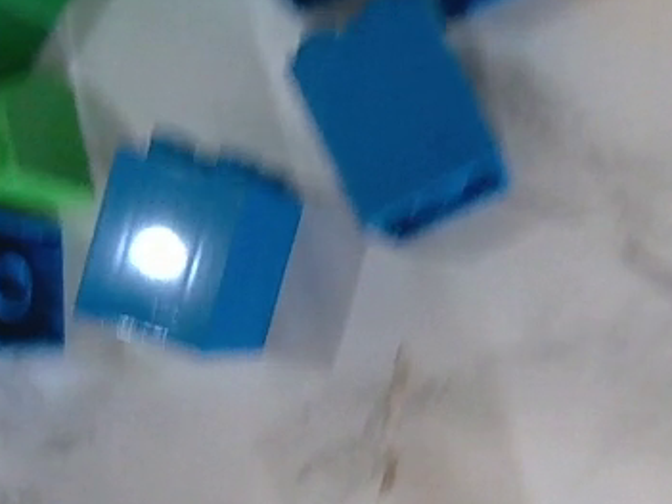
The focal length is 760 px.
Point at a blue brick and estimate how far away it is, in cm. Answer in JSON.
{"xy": [389, 94], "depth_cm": 14.9}
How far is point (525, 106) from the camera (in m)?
0.175
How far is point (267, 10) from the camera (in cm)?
18.4
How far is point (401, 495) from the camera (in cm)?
18.1
